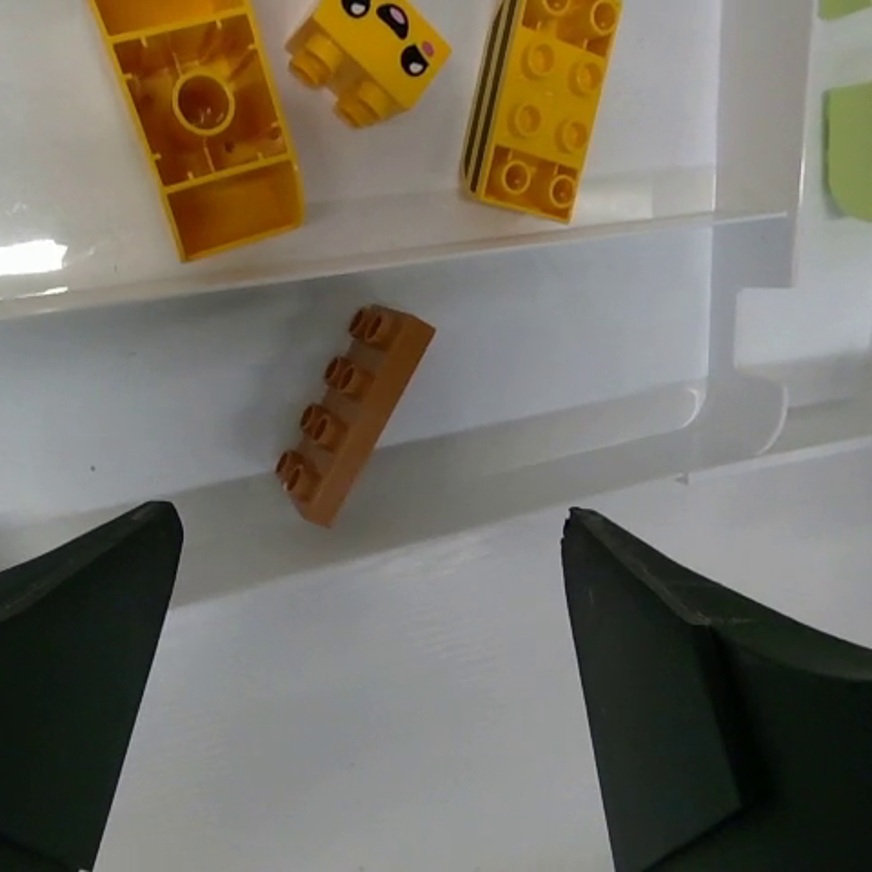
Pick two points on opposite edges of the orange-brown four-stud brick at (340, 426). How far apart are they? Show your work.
Physical span ≈ 6.2 cm
Edge pixels: (298, 509), (400, 312)
Span in the image = √((400 − 298)² + (509 − 312)²) = 222 px
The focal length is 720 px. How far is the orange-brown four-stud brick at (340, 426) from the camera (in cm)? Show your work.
Depth = focal length × physical span / span in the image = 720 × 6.2 / 222 = 20.1 cm
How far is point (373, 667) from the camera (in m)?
0.260
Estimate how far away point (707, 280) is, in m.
0.262
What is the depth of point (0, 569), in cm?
20.2
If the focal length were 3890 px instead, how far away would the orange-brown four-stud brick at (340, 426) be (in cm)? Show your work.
Depth = focal length × physical span / span in the image = 3890 × 6.2 / 222 = 108.6 cm
